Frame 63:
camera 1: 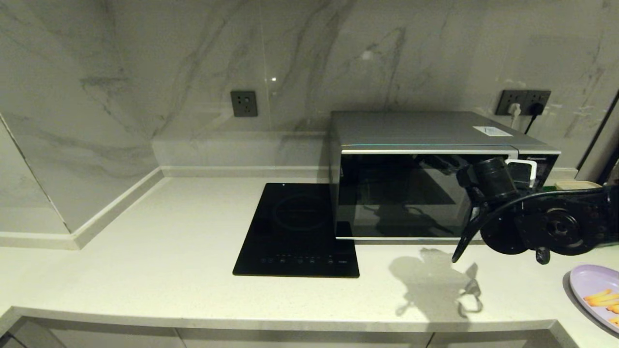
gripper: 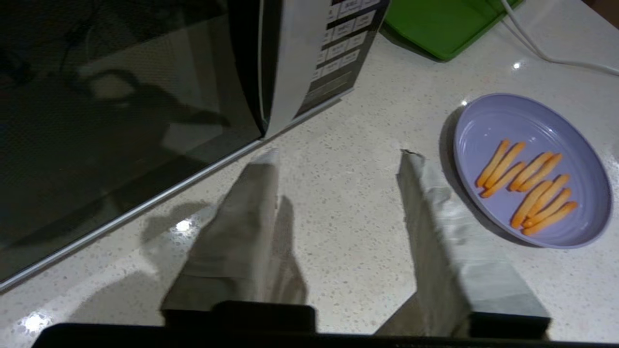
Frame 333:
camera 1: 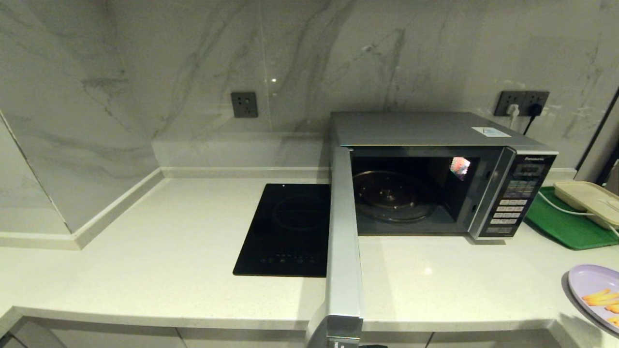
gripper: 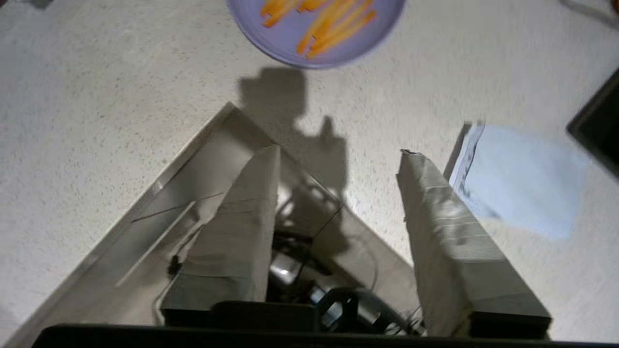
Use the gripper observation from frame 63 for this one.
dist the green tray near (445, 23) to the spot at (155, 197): 439 millimeters
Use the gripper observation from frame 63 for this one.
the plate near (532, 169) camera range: 378 millimeters
